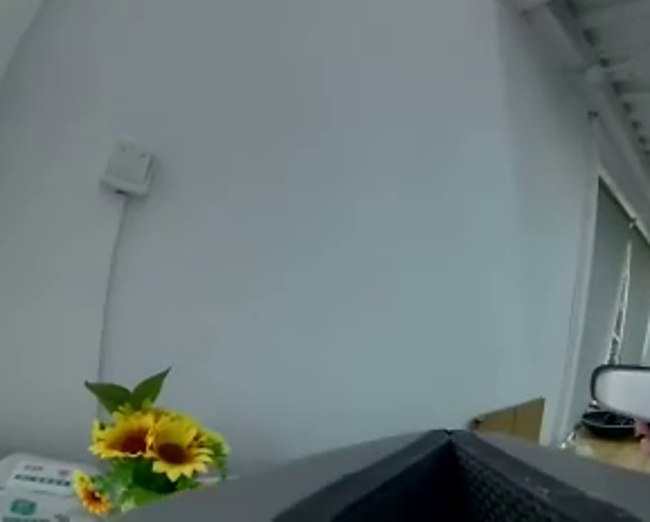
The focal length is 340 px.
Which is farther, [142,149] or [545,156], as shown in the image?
[545,156]

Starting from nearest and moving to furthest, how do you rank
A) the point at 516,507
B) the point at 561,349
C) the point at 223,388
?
the point at 516,507 < the point at 223,388 < the point at 561,349

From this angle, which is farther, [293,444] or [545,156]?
[545,156]

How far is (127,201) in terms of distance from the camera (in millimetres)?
597

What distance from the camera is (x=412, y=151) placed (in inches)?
34.33

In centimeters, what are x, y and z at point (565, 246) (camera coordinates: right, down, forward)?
(115.3, -8.0, 136.9)

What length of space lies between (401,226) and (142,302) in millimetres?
603

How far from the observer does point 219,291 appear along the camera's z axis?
0.676 metres

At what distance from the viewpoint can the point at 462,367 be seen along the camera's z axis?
100.9cm

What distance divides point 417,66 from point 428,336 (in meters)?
0.775

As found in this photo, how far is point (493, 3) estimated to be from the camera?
100.0cm

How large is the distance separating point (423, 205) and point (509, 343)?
68.3 centimetres

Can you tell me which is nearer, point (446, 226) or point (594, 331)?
point (446, 226)

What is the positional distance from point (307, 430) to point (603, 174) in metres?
2.560

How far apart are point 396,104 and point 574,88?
1351mm

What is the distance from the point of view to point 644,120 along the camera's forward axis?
1546 millimetres

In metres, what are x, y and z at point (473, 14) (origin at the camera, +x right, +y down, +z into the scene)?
(0.452, -0.869, 0.950)

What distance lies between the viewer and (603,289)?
211.5 centimetres

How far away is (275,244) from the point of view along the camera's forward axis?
2.370 ft

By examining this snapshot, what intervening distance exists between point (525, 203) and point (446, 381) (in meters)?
0.759

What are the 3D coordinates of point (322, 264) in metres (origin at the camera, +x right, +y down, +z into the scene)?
(-0.006, 0.007, 0.772)

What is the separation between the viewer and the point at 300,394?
75.1 cm

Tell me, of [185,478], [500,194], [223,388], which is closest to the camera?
[185,478]
